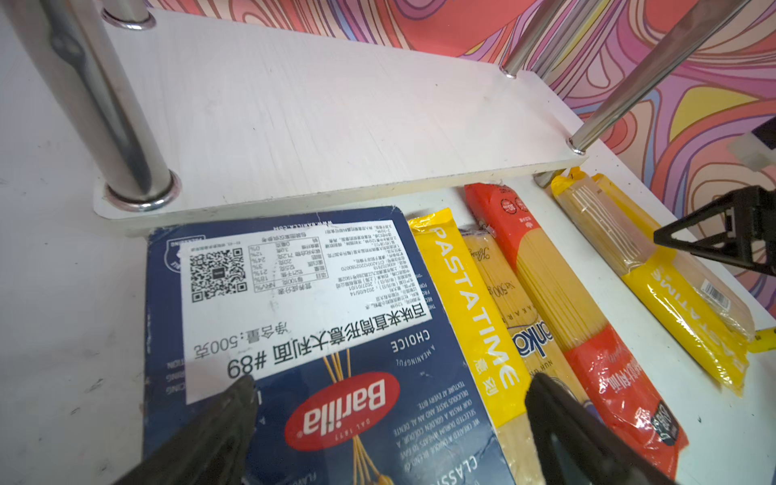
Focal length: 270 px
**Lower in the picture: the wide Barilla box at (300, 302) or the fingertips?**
the fingertips

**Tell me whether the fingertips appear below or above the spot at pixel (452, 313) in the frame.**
below

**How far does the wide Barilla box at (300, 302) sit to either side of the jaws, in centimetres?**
left by 4.4 centimetres

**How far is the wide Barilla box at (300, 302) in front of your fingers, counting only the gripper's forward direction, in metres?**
0.043 metres

